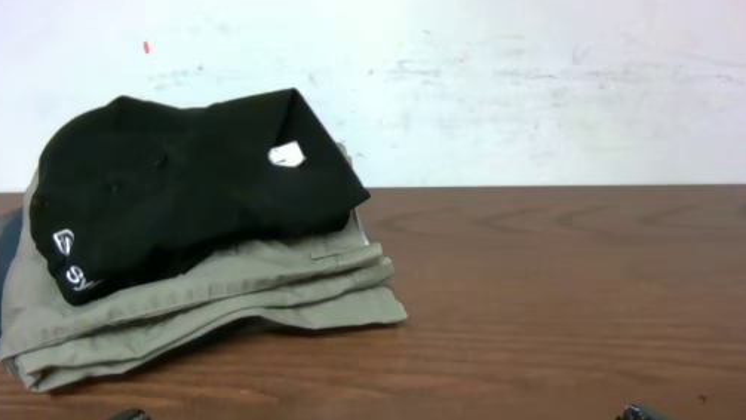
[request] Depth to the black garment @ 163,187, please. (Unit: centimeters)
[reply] 33.4 centimeters
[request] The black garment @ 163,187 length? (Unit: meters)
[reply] 0.230 meters
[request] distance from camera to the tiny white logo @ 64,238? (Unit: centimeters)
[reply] 31.1 centimeters
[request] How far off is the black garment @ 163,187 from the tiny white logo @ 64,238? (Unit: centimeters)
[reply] 7.0 centimeters
